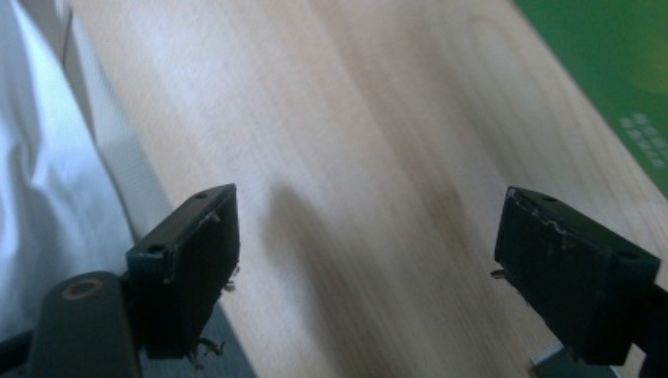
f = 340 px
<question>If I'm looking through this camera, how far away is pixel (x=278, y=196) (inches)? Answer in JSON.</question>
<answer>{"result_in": 4.8}</answer>
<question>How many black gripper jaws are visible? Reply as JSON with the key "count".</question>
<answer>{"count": 2}</answer>
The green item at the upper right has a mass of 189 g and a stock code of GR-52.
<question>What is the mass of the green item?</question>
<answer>189 g</answer>
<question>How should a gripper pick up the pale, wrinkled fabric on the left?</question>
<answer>Gently pinch a fold</answer>
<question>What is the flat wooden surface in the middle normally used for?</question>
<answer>Putting things on</answer>
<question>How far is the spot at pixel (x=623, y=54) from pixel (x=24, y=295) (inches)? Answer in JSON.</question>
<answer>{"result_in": 12.0}</answer>
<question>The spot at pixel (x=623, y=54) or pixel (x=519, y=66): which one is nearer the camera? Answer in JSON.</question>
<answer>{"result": "spot at pixel (x=623, y=54)"}</answer>
